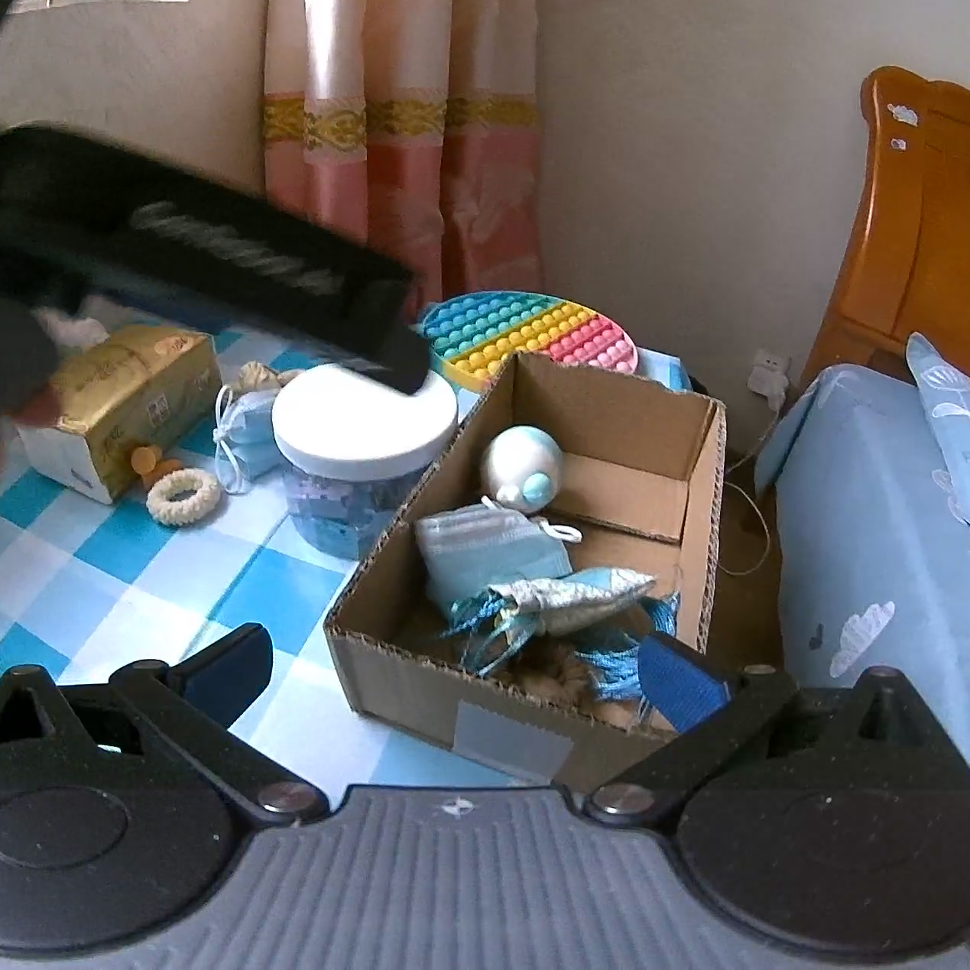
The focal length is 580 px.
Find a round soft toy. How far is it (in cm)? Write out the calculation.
Pixel: (521, 466)
Opposite edges: (483, 455), (561, 480)
Apparent span = √((561 − 483)² + (480 − 455)²) = 82 px
Actual span ≈ 4.4 cm
Distance = focal length × actual span ÷ apparent span = 580 × 4.4 ÷ 82 = 31.1 cm
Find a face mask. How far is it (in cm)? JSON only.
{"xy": [489, 554], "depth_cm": 26.5}
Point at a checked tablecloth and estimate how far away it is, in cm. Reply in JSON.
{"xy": [118, 543], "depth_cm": 30.5}
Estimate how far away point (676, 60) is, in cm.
79.6
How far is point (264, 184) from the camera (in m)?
0.681
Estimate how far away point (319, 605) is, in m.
0.287
